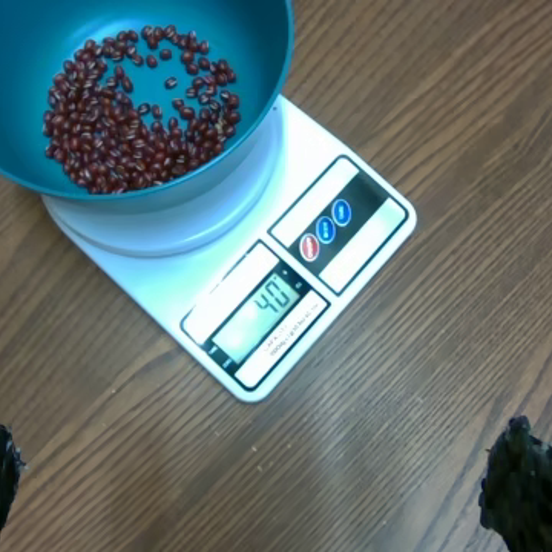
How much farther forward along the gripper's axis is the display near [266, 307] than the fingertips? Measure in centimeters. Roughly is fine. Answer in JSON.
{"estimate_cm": 17}
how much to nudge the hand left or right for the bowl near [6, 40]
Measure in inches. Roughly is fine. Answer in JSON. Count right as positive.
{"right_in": -5}
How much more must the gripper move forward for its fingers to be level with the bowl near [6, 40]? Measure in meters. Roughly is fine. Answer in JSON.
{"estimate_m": 0.22}
